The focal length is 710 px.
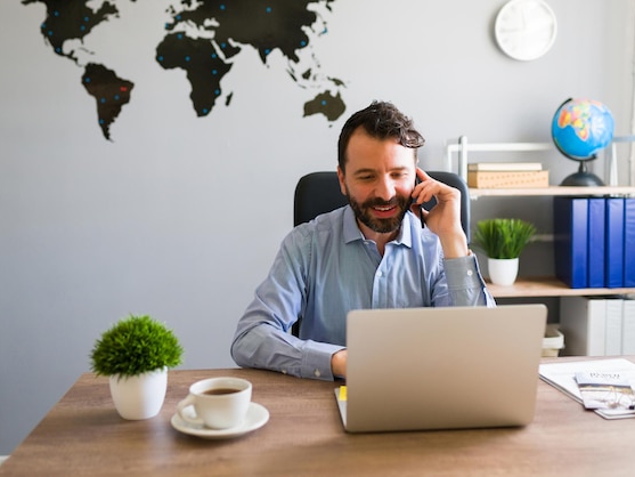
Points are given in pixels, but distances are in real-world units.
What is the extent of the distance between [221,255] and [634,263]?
4.92 ft

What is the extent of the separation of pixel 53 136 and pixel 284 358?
168cm

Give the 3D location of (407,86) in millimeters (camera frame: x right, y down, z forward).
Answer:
(342, -577, 2699)

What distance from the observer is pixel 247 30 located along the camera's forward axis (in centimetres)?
263

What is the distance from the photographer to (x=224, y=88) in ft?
8.73

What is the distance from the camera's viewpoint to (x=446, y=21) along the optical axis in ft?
8.82

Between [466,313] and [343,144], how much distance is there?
740 mm

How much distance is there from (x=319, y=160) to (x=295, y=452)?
1.80 metres

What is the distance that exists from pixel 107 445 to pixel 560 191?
1.88 metres

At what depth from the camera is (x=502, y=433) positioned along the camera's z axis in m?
1.08

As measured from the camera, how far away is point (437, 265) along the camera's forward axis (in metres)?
1.70

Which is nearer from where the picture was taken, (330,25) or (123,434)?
(123,434)

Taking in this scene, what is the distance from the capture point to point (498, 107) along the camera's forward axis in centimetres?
273

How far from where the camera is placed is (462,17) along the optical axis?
2688 millimetres

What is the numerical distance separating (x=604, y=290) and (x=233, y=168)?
142 cm

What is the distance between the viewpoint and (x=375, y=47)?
2.67 metres

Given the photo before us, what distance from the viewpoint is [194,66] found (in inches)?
104

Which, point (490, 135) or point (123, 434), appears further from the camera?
point (490, 135)

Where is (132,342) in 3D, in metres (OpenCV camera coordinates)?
(-0.29, 0.16, 1.11)

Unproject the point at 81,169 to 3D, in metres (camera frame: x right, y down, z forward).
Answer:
(-0.88, -0.26, 2.66)

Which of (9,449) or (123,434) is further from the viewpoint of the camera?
(9,449)
